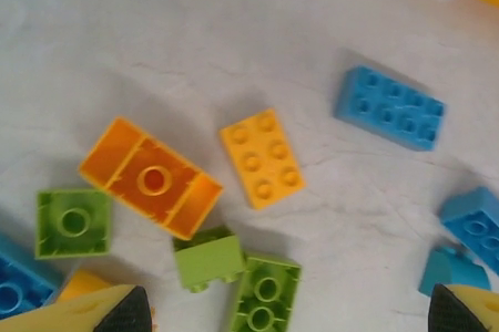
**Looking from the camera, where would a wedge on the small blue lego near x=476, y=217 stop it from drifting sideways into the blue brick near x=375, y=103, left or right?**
left

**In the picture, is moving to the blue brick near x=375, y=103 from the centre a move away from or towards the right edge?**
towards

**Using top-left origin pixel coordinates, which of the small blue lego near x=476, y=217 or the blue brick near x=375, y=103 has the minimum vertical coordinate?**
the blue brick

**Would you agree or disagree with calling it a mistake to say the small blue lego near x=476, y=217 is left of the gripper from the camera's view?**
agree

